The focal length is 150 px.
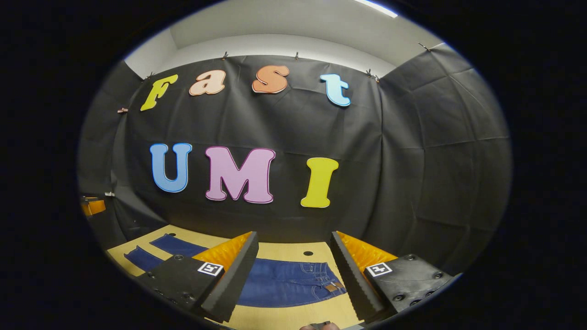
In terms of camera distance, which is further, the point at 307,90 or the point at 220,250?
the point at 307,90

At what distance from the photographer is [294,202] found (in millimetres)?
820

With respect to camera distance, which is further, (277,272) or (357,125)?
(357,125)

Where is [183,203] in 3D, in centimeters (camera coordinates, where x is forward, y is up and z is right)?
(68.4, -24.4, -68.0)

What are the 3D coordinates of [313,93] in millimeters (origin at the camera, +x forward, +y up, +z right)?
(796, 532, 119)

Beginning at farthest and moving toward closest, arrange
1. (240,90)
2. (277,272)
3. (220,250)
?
1. (240,90)
2. (277,272)
3. (220,250)

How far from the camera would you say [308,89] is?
31.05 inches

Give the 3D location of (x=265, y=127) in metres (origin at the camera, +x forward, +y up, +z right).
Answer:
(0.759, 0.256, -0.156)

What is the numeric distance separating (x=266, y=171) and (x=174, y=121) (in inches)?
27.08

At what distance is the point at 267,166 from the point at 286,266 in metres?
0.589

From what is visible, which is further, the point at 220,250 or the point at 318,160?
the point at 318,160

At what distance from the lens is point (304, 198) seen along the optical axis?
32.61 inches

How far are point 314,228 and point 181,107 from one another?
48.22 inches

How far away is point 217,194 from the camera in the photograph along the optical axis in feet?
2.355

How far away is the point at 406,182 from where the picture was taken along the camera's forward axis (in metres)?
0.702

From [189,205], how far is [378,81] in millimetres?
1744

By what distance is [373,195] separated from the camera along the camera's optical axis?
2.974 feet

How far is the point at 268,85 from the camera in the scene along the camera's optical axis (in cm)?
74.2

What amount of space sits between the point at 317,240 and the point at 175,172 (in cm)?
101.3

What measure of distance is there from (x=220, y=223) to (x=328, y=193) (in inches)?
27.56

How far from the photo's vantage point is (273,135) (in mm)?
770

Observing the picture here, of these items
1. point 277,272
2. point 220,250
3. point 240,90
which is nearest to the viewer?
point 220,250

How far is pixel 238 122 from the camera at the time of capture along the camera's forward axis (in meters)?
0.722
